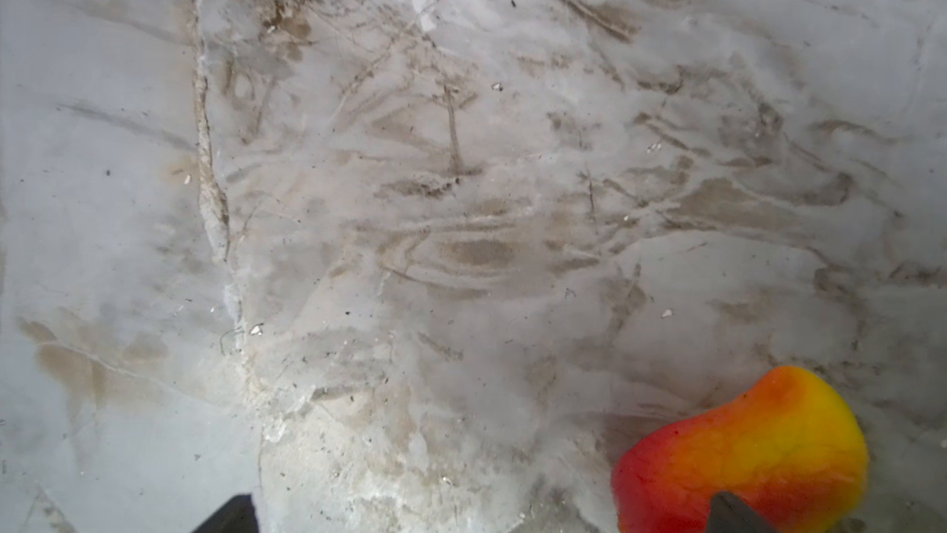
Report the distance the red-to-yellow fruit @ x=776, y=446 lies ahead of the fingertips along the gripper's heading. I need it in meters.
roughly 0.032 meters
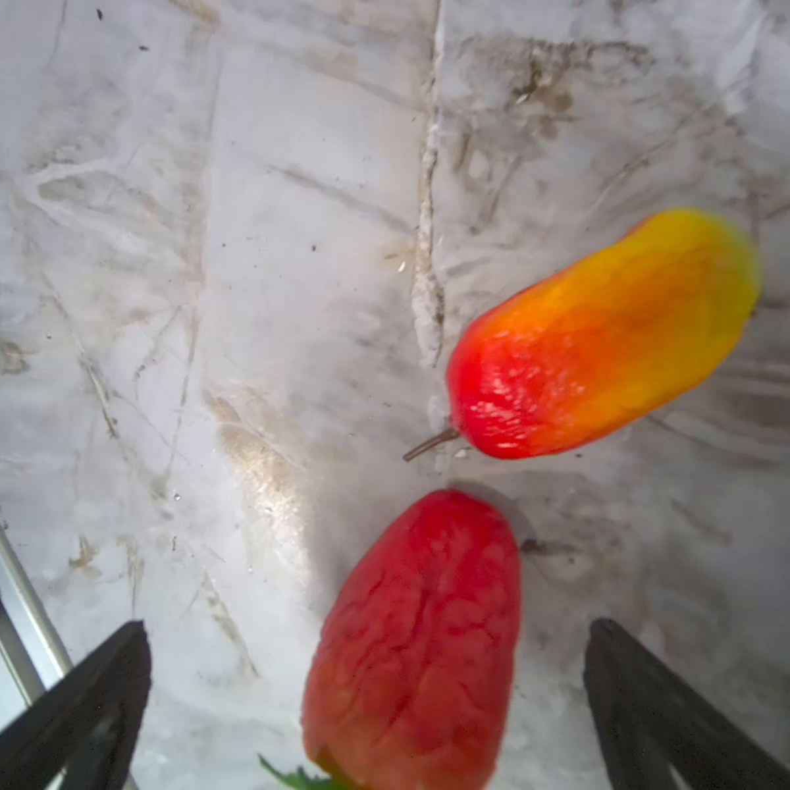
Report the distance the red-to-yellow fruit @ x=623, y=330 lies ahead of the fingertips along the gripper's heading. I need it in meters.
roughly 0.032 meters
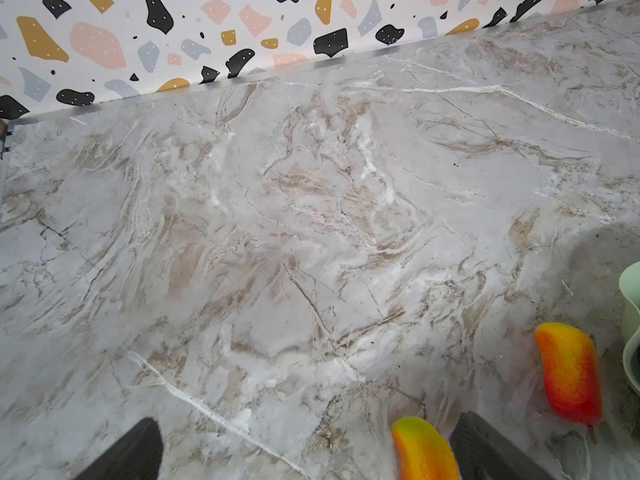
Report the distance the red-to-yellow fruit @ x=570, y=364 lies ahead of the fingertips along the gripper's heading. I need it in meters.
roughly 0.130 meters
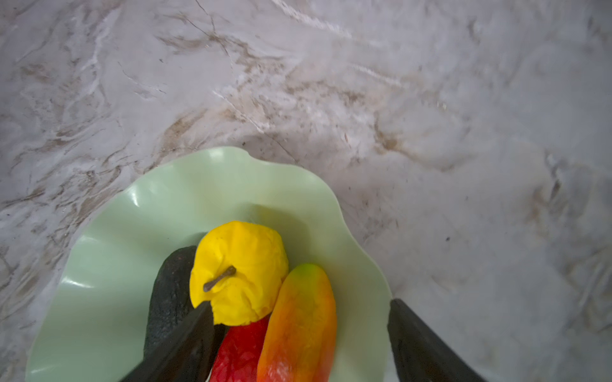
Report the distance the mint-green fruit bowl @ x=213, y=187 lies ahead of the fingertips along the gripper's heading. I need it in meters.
roughly 0.089 meters
